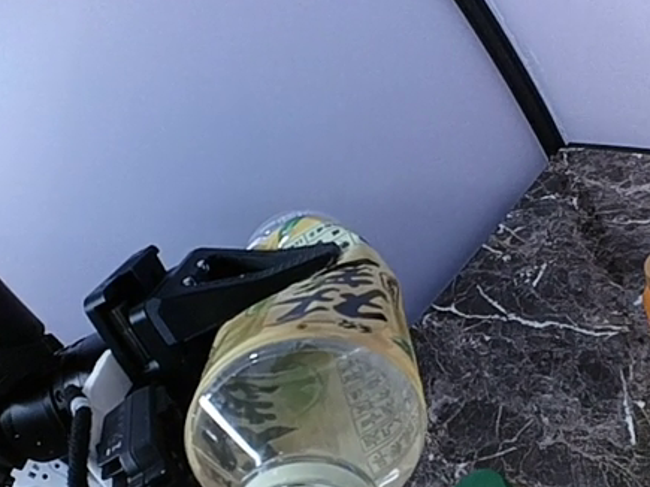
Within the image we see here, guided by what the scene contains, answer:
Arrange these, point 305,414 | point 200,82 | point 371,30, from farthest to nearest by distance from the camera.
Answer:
1. point 371,30
2. point 200,82
3. point 305,414

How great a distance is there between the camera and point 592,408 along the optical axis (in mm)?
431

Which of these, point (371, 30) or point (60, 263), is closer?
point (60, 263)

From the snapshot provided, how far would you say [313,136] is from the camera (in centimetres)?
64.8

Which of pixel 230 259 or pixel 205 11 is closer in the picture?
pixel 230 259

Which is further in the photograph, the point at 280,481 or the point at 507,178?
the point at 507,178

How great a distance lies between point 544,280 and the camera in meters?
0.597

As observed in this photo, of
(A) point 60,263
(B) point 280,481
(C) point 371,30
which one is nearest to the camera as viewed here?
(B) point 280,481

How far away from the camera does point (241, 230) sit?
0.629m

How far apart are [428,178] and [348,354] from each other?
0.643 m

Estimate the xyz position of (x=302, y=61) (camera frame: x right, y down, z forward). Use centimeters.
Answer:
(-2.7, -23.1, 62.6)

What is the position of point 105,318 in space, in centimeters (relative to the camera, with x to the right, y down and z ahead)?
(-9.0, 3.0, 19.6)

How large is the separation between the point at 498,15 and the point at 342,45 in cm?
26.5

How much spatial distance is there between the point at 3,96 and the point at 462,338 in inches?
24.40

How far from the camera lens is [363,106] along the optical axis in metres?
0.672

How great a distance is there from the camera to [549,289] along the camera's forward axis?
0.584 metres

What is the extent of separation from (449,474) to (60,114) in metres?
0.578

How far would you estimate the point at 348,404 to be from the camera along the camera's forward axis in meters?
0.114

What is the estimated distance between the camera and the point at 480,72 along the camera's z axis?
0.746m

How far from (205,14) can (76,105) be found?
0.186 metres

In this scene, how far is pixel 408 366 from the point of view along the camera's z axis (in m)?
0.122

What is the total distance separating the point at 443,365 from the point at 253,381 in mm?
531

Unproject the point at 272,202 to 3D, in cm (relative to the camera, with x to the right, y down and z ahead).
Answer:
(-6.5, -5.2, 64.0)
